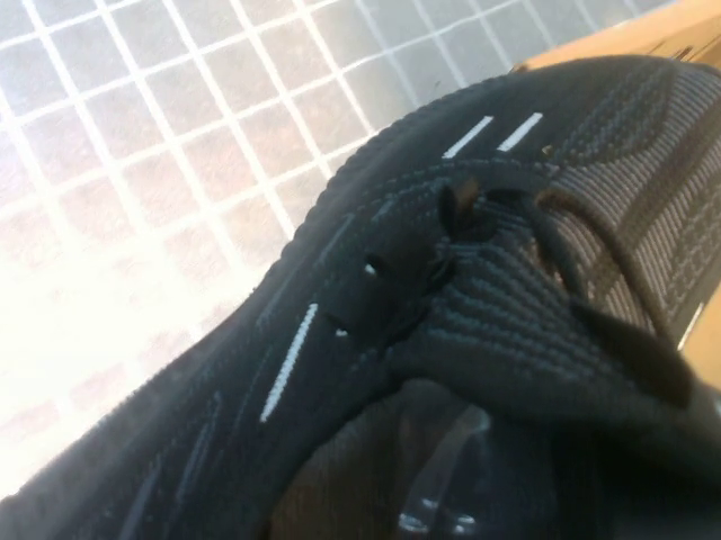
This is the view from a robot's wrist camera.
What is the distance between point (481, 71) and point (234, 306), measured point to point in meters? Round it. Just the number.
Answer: 0.24
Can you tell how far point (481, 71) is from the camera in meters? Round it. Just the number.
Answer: 0.48
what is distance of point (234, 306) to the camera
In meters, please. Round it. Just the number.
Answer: 0.40
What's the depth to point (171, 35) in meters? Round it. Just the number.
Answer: 0.44
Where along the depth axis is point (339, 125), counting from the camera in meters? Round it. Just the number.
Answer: 0.44
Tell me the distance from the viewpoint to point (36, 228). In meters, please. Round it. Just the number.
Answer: 0.39
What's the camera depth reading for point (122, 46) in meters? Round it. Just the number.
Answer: 0.43
